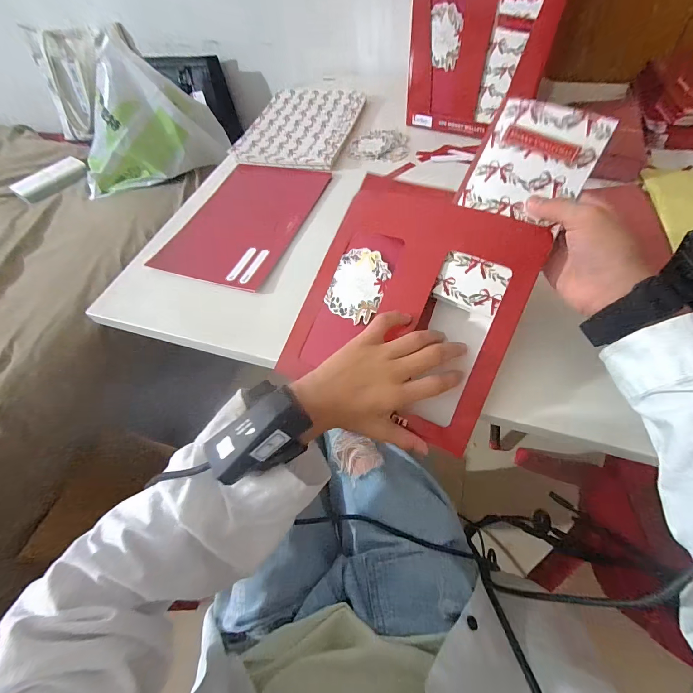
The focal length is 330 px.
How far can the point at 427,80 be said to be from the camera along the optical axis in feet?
1.750

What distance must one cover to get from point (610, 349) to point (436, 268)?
0.477ft

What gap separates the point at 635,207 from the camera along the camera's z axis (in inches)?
16.95

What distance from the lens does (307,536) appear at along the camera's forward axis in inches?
13.90

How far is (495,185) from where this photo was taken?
0.286 meters

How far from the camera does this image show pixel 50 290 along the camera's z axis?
615 millimetres

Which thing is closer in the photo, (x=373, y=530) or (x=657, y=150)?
(x=373, y=530)

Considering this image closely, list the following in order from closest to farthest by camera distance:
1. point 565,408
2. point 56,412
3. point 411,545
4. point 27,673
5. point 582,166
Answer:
point 27,673 < point 582,166 < point 565,408 < point 411,545 < point 56,412

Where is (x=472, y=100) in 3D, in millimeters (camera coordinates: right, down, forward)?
(198, -385, 522)

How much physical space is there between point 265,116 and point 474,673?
0.843 m

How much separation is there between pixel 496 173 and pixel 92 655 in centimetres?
42.1

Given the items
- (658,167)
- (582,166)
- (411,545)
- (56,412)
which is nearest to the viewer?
(582,166)

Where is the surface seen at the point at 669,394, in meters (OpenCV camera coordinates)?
(0.209, 0.031, 0.215)

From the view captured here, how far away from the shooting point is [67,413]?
566mm

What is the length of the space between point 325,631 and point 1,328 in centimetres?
71.3

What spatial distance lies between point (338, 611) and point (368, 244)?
13.88 inches

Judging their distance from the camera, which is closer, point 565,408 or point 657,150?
point 565,408

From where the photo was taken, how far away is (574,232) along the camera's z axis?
24.8 cm

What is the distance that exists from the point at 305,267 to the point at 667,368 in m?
0.353

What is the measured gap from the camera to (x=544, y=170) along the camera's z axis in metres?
0.274

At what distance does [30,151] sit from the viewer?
3.116ft

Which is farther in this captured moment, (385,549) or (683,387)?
(385,549)

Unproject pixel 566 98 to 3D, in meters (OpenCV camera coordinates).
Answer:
(0.423, -0.477, 0.639)
